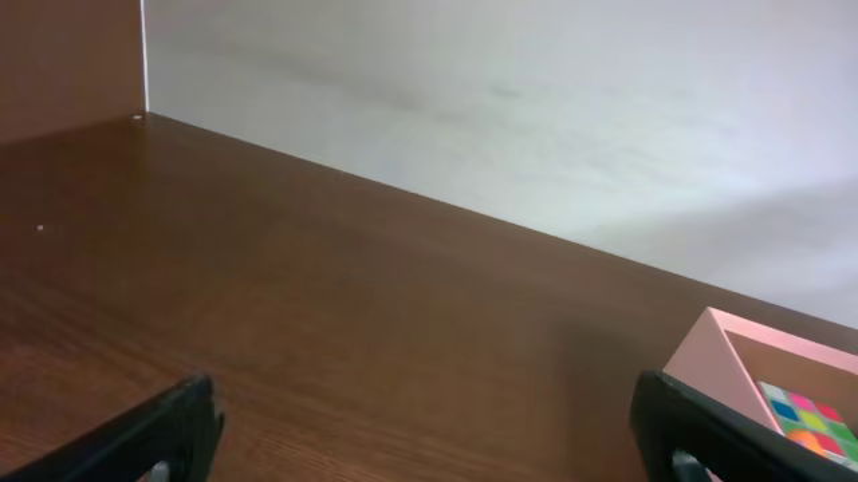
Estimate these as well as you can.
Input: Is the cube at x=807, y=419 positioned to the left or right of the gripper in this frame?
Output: Confirmed: right.
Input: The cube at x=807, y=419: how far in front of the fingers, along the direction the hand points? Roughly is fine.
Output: 0.15 metres more.
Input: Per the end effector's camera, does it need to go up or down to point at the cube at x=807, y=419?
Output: Down, toward the cube at x=807, y=419.
